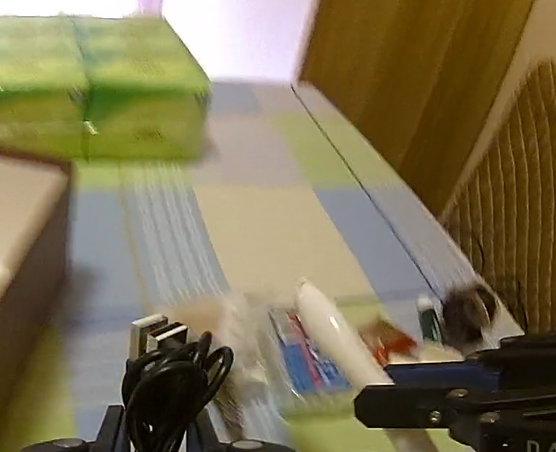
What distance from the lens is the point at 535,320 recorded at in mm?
946

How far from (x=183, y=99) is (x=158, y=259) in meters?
0.18

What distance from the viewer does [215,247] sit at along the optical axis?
0.51 m

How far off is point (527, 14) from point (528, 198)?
38.7 centimetres

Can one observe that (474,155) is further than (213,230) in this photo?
Yes

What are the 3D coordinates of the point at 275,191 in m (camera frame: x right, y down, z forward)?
(-0.003, -0.038, 0.610)

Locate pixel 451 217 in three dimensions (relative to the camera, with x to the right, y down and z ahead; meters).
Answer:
(0.379, -0.024, 1.150)

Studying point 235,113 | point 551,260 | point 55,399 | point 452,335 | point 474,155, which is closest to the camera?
point 55,399

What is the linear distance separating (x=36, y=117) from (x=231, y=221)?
221 mm

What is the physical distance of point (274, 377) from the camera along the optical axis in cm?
38.4

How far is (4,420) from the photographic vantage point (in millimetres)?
295

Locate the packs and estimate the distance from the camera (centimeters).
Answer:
[85, 92], 50.3 centimeters

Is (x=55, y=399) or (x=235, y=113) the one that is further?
(x=235, y=113)

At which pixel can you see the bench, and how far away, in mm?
(268, 215), 570 mm

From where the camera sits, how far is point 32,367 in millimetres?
344

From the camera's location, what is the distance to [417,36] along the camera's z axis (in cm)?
92.8

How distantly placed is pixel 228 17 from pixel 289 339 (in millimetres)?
878

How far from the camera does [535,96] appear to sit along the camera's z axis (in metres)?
0.96

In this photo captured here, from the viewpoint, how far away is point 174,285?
1.480ft
